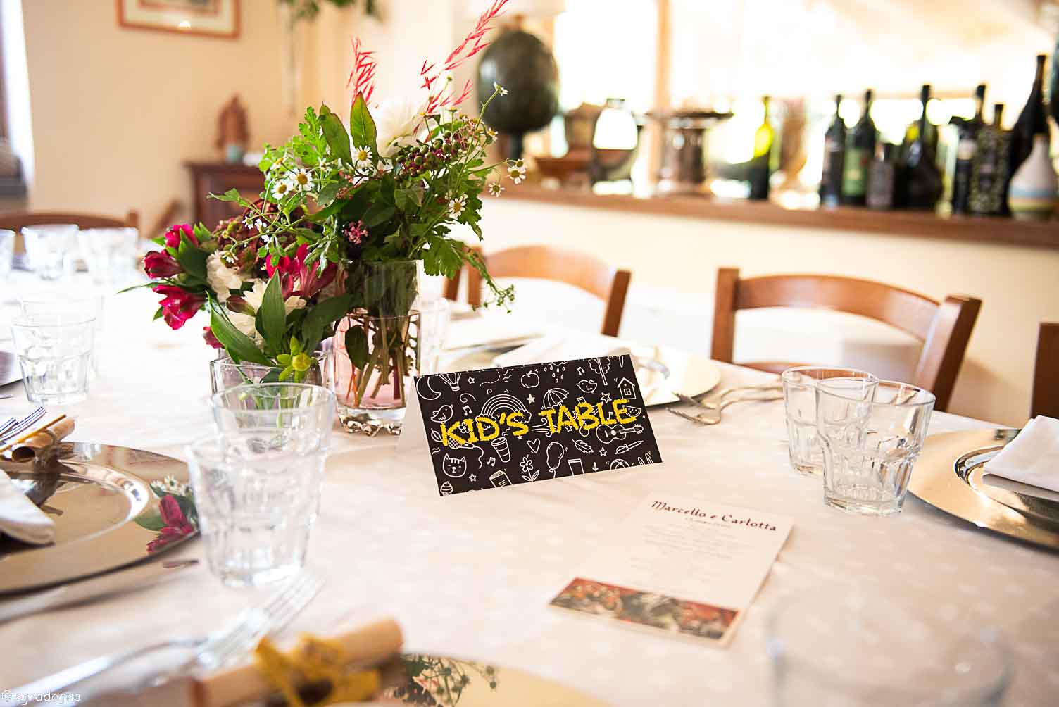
**Question:** What is the depth value of the fork near (719, 410)?
**Answer:** 1.43 m.

**Question:** What is the depth value of the place card near (529, 422)?
**Answer:** 1.25 m.

**Question:** What is the depth value of the menu card near (680, 568)?
**Answer:** 1.06 m.

**Question:** What is the depth value of the surface at (362, 579)?
**Answer:** 1.05 m.

**Question:** What is the depth value of the surface at (593, 406)?
**Answer:** 1.28 m.

